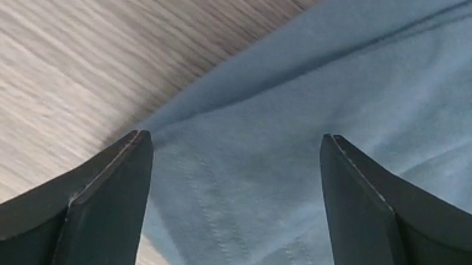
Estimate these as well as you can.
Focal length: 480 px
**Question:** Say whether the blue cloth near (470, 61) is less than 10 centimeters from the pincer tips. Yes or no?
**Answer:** yes

